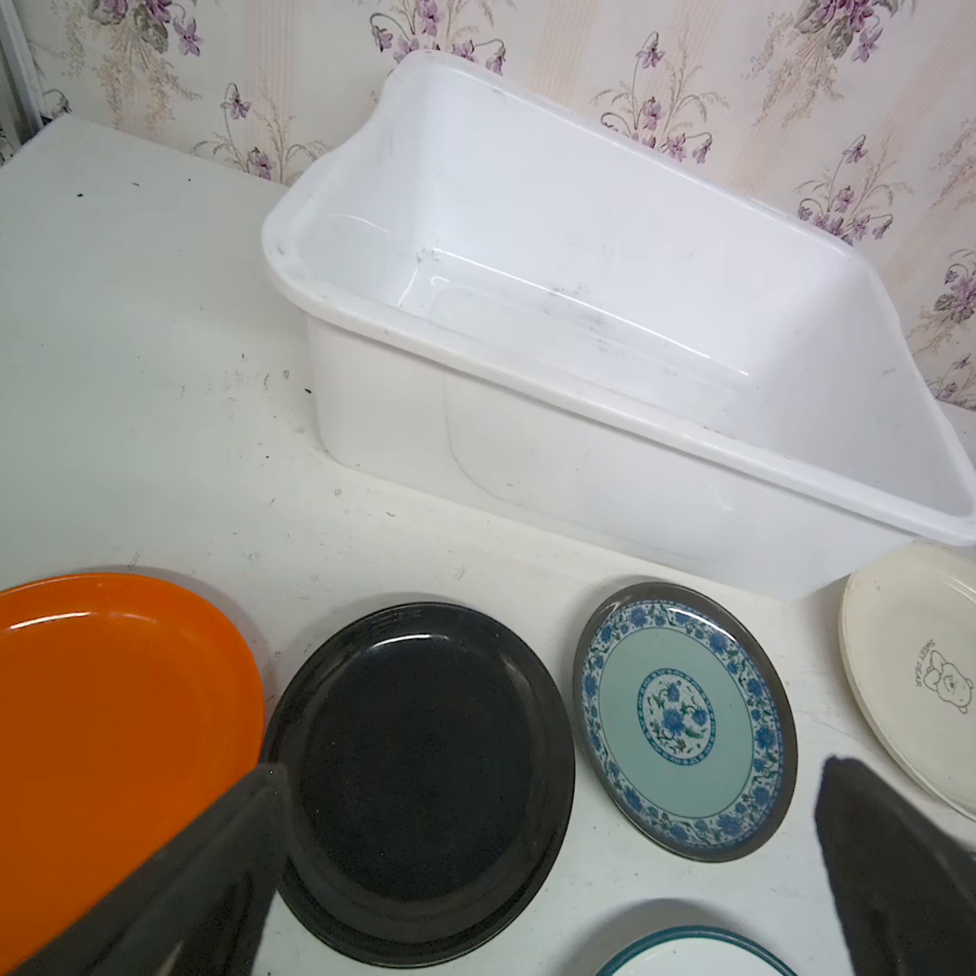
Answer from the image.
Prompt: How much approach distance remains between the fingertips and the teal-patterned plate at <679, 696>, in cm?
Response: About 18.9 cm.

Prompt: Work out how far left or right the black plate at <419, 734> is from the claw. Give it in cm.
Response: Left: 7.1 cm.

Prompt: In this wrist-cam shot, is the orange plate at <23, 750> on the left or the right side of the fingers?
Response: Left.

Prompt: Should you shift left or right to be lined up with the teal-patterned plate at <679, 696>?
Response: Right.

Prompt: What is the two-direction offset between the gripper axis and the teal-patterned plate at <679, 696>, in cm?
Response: Right: 7.6 cm, then down: 18.2 cm.

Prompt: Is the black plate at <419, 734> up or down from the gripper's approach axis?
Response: Down.

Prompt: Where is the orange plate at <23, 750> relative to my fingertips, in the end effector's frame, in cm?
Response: Left: 21.4 cm, then down: 10.0 cm, then forward: 8.7 cm.

